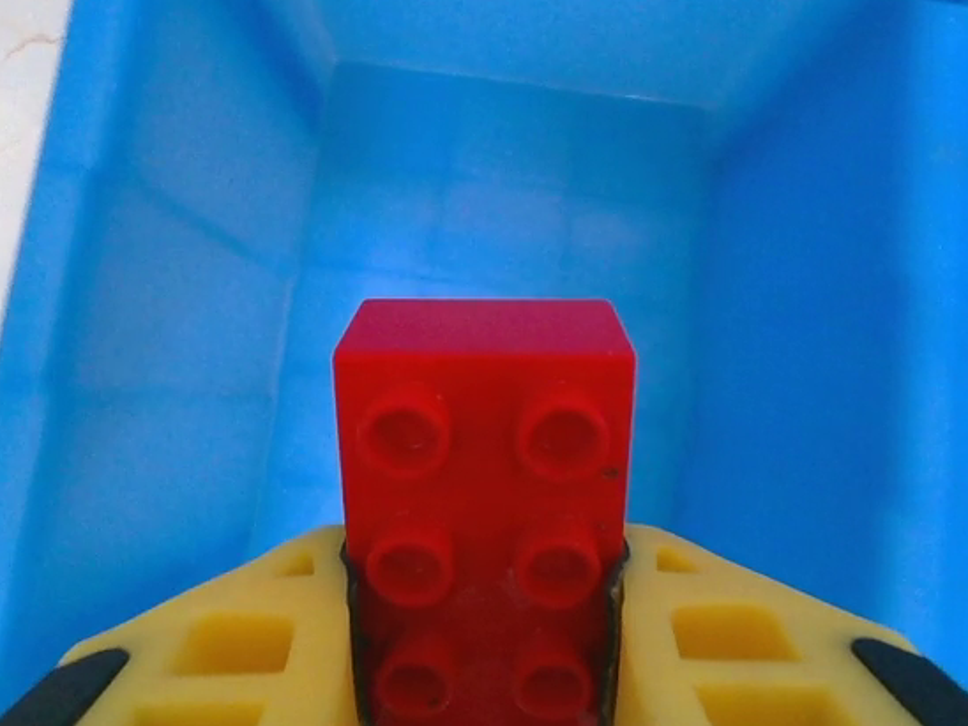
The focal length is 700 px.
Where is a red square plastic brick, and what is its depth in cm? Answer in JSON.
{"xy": [483, 408], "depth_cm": 7.0}
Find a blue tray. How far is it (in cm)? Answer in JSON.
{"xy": [742, 117], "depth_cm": 20.0}
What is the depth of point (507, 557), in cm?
7.5
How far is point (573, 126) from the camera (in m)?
0.221
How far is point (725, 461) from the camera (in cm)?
17.9
